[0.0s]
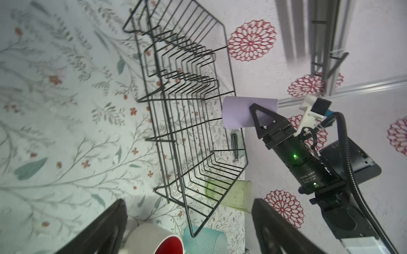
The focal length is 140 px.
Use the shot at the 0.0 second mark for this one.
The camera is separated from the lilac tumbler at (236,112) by 37 centimetres.
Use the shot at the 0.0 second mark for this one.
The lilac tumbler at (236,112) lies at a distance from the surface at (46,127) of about 36 centimetres.
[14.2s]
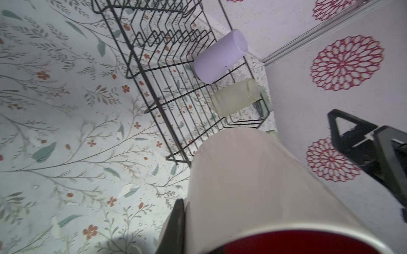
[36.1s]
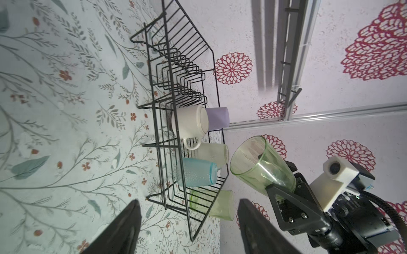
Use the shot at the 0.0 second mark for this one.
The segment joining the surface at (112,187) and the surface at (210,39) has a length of 55 centimetres.
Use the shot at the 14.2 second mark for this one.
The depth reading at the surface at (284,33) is 67 centimetres.
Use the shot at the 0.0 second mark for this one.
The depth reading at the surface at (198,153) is 47 centimetres.
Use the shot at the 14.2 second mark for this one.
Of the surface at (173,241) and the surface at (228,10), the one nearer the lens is the surface at (173,241).
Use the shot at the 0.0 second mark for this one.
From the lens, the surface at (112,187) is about 26 centimetres away.
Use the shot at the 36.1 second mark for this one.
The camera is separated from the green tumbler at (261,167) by 22 centimetres.
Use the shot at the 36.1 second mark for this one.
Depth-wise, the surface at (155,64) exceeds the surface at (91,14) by 15 centimetres.
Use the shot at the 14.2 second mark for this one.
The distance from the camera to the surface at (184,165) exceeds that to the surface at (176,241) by 30 centimetres.
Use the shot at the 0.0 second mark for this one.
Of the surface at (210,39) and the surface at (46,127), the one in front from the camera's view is the surface at (46,127).
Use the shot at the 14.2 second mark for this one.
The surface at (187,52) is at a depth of 45 centimetres.
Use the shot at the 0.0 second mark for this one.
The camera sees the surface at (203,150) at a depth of 50 centimetres.
